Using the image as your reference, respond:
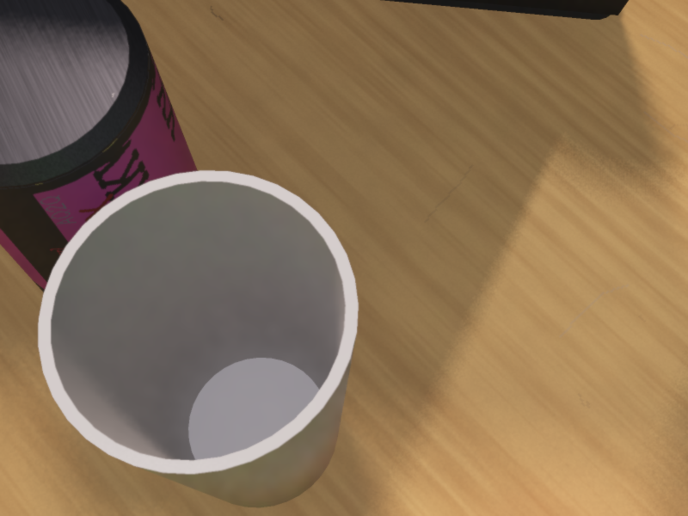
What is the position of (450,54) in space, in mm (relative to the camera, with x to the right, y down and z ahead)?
(42, -81, 396)

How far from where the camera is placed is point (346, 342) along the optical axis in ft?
0.761

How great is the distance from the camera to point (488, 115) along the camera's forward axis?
0.384m

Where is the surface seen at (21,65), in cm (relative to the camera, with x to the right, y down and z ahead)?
(-8.3, -4.9, 25.7)

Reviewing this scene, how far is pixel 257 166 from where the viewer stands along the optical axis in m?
0.381

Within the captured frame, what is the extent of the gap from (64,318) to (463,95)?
199 mm

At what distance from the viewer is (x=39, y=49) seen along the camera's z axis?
0.258 meters

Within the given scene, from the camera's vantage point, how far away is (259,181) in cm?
25.0

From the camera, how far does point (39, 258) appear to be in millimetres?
290

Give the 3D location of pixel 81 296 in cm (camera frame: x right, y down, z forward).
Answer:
(-6.7, 1.0, 25.3)

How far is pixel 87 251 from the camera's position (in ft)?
0.817

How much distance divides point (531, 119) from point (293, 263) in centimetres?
14.8

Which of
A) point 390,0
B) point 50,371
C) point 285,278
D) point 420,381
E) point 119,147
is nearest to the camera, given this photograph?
point 50,371

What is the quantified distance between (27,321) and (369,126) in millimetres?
146

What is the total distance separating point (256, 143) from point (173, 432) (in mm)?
121

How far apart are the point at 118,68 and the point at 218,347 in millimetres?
111

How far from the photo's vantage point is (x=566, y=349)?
0.345 metres

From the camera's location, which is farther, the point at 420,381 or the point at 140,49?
the point at 420,381

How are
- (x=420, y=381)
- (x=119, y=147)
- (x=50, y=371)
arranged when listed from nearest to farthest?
(x=50, y=371)
(x=119, y=147)
(x=420, y=381)

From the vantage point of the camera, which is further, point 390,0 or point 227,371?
point 390,0

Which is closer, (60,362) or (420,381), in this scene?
(60,362)

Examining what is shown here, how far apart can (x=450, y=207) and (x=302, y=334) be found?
0.087 metres

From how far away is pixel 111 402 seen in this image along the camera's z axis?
26.6cm
